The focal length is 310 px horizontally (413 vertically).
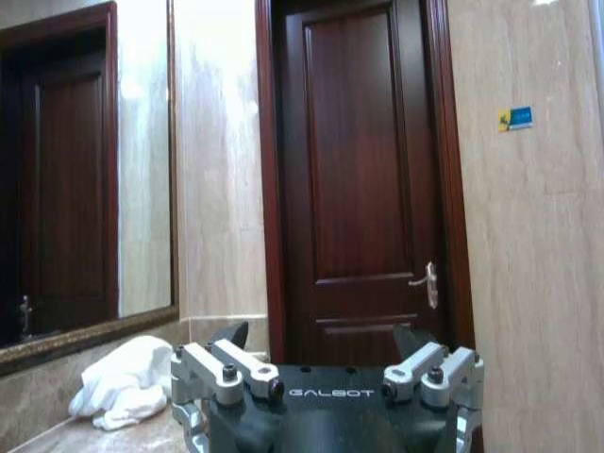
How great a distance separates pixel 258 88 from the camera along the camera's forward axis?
137.0cm

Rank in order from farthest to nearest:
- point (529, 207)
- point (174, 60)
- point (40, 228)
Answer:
point (40, 228) > point (174, 60) > point (529, 207)

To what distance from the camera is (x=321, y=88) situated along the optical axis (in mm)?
1439

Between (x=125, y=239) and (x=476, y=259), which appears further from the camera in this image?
(x=125, y=239)

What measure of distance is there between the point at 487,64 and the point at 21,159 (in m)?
2.33

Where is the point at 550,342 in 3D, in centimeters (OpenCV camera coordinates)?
(91.0, 31.5, 111.7)

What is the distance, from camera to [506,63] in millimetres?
1211

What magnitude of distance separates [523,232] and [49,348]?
1528 millimetres

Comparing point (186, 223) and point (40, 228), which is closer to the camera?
point (186, 223)

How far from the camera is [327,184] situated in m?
1.40

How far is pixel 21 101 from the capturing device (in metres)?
1.70

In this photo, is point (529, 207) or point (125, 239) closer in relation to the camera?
point (529, 207)

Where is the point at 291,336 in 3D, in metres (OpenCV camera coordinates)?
(-0.056, 0.353, 1.338)

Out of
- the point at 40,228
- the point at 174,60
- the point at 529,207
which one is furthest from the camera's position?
the point at 40,228

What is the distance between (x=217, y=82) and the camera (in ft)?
4.71

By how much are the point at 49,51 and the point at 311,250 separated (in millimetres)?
1606

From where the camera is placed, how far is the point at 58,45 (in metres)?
1.61

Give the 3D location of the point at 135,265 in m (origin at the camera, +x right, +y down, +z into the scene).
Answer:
(-0.785, 0.131, 1.430)

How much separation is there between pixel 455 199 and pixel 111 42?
66.34 inches

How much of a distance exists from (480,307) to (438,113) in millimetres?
598

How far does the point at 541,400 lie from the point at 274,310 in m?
1.03

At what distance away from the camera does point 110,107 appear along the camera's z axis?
4.895 feet

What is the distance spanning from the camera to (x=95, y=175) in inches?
62.89
